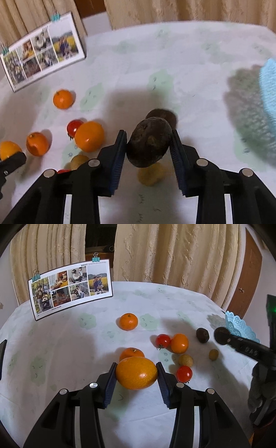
The depth of the dark brown fruit near (149,143) is 4.1 inches.
Depth comparison of the spot at pixel (147,194) and the spot at pixel (41,4): the farther is the spot at pixel (41,4).
From the lens, the spot at pixel (184,80) is about 9.5 inches away.
Looking through the camera, the spot at pixel (29,104) is about 12.3 inches away.
Measured from the camera, the spot at pixel (242,153) is 5.5 inches away.
The camera is separated from the spot at pixel (146,158) by 4.2 inches.
Judging by eye, the spot at pixel (90,42) is 16.9 inches from the camera.
The spot at pixel (90,42) and the dark brown fruit near (149,143) are 17.0 inches apart.
